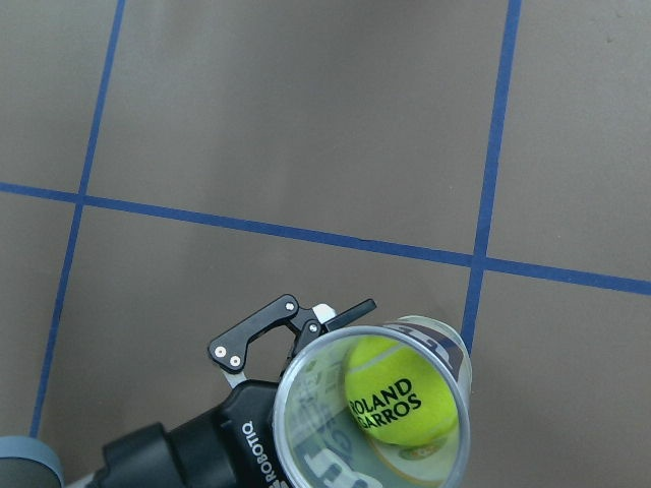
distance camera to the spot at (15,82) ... 0.535 meters
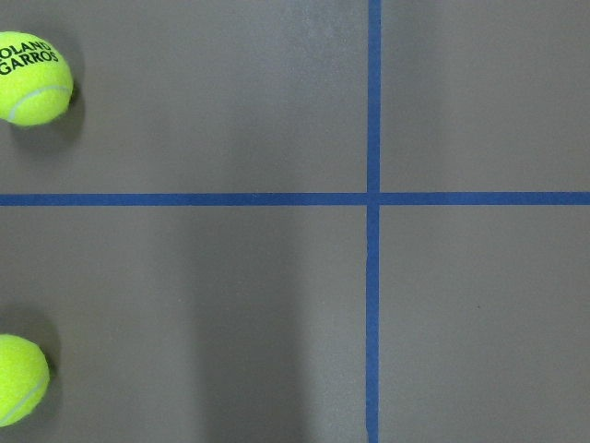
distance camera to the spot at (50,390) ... 0.360 meters
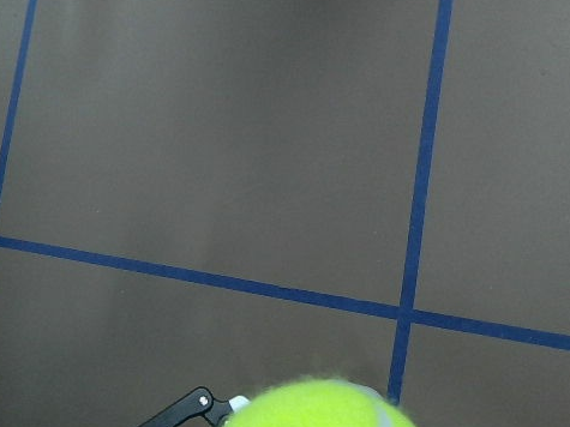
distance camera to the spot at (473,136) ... 0.411 meters
